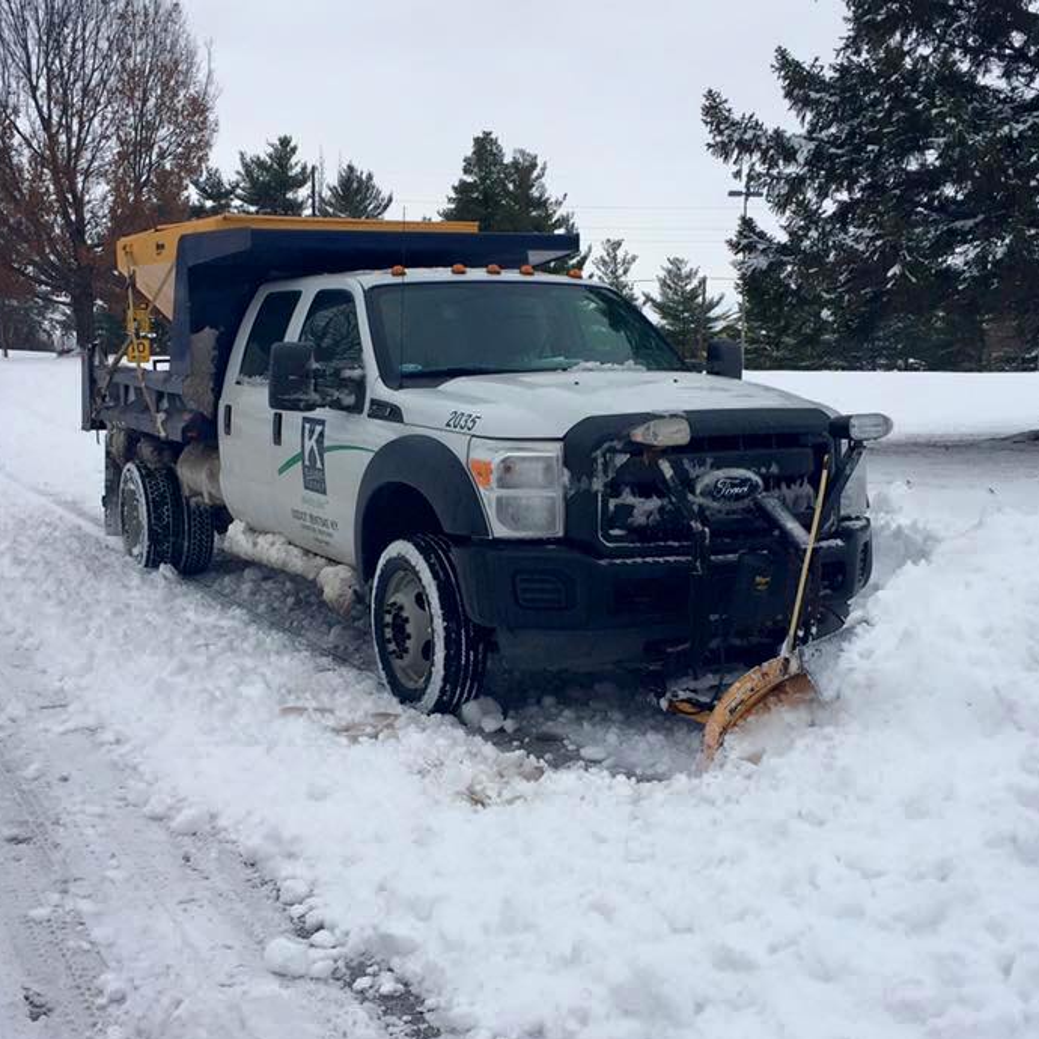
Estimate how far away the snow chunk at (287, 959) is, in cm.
377.9
